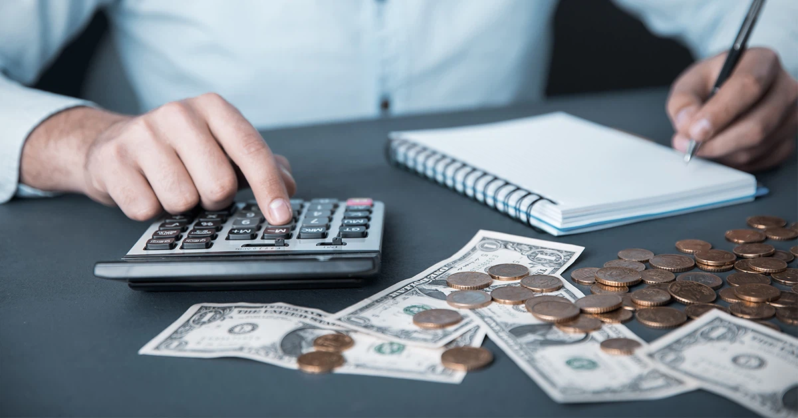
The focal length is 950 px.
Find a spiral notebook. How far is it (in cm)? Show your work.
Location: (566, 174)
Endpoints: (388, 151), (755, 192)
Span in the image = sqrt((755 - 388)^2 + (192 - 151)^2) = 369 px
Actual span ≈ 22.8 cm
Depth = focal length * actual span / span in the image = 950 * 22.8 / 369 = 58.7 cm
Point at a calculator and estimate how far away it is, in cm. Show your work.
Location: (257, 247)
Endpoints: (94, 267), (382, 235)
Span in the image = sqrt((382 - 94)^2 + (267 - 235)^2) = 290 px
Actual span ≈ 14.1 cm
Depth = focal length * actual span / span in the image = 950 * 14.1 / 290 = 46.2 cm
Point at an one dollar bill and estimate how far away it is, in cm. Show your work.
Location: (294, 341)
Endpoints: (155, 337), (481, 343)
Span in the image = sqrt((481 - 155)^2 + (343 - 337)^2) = 326 px
Actual span ≈ 14.1 cm
Depth = focal length * actual span / span in the image = 950 * 14.1 / 326 = 41.1 cm
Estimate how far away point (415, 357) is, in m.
0.400
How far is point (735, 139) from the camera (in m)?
0.616
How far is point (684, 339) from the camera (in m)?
0.400
